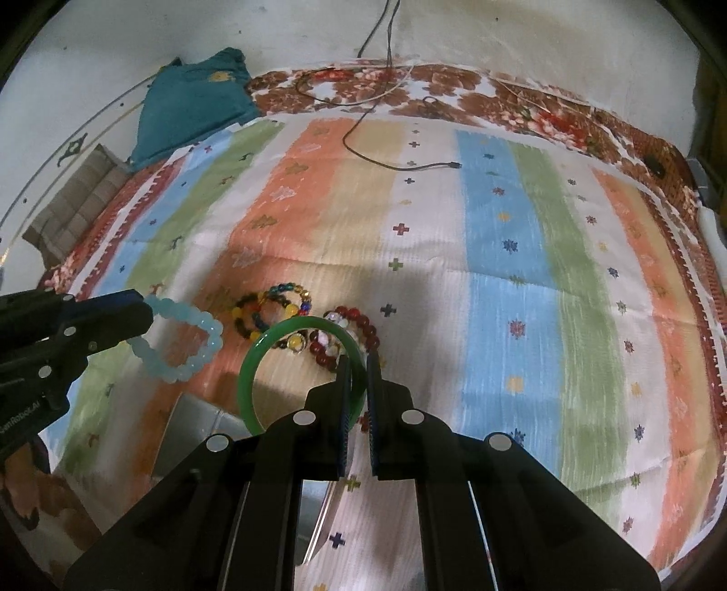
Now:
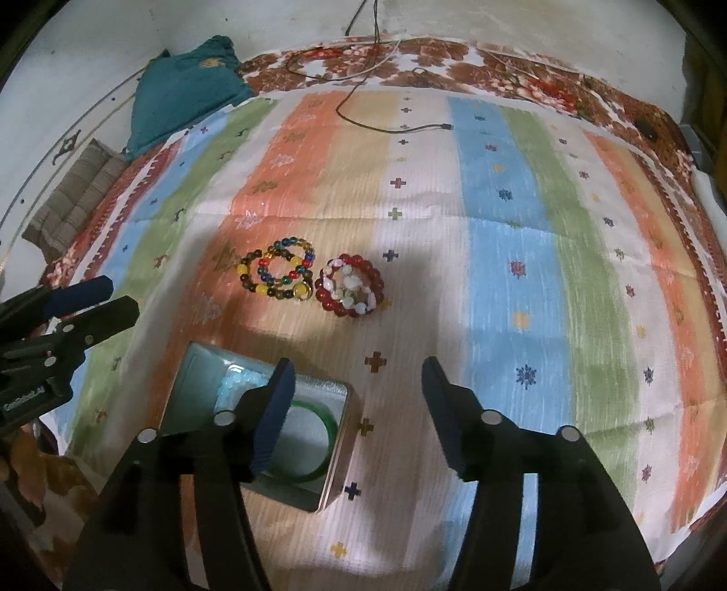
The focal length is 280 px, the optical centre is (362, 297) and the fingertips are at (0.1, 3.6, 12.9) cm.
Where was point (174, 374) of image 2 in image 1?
[165, 413]
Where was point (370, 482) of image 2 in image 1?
[353, 535]
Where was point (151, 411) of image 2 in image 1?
[143, 446]
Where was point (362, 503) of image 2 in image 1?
[345, 553]
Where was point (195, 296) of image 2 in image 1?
[188, 337]
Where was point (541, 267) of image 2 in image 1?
[541, 328]
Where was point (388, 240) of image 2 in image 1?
[387, 294]
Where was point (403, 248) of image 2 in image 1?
[402, 304]
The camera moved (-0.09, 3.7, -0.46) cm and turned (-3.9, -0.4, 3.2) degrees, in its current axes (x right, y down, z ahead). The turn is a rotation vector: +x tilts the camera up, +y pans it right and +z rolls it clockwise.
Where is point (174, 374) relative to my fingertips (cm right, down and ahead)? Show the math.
Same point in image 1: (165, 413)
Lens distortion: too large to triangulate
Estimated depth ≈ 23.8 cm
Right of the camera ≈ -19.8 cm
Down from the camera ≈ 8.1 cm
From the fingertips = (right, down, depth) − fingertips = (-19.8, 8.1, 23.8) − (0.1, 3.6, 12.9) = (-19.9, 4.5, 10.9) cm
If I closed now, would that point be between the fingertips? no
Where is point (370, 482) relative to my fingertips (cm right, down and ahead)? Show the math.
Same point in image 1: (353, 535)
Lens distortion: too large to triangulate
Estimated depth ≈ 18.7 cm
Right of the camera ≈ 0.6 cm
Down from the camera ≈ 14.6 cm
From the fingertips = (right, down, depth) − fingertips = (0.6, 14.6, 18.7) − (0.1, 3.6, 12.9) = (0.5, 11.0, 5.8) cm
If I closed now, would that point be between the fingertips? no
